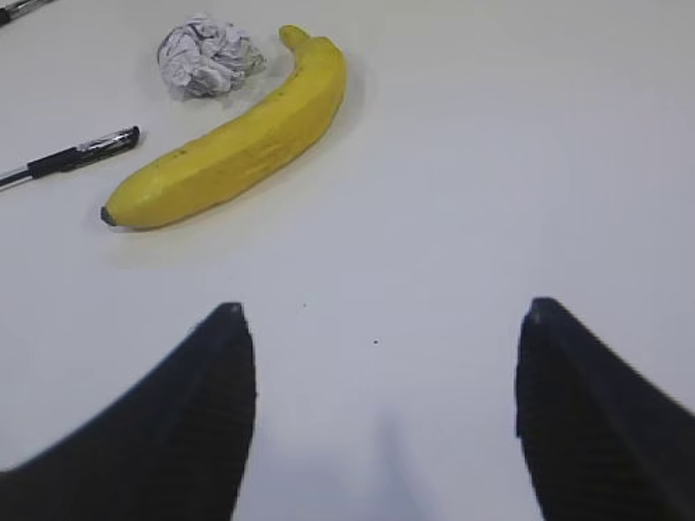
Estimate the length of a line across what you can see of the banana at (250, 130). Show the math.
Real size ≈ 16.6 cm
Endpoints: (151, 228), (337, 47)
Size in pixels = √((337 − 151)² + (228 − 47)²) = 260 px
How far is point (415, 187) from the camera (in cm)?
41.8
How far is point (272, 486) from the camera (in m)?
0.31
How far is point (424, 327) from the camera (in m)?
0.36
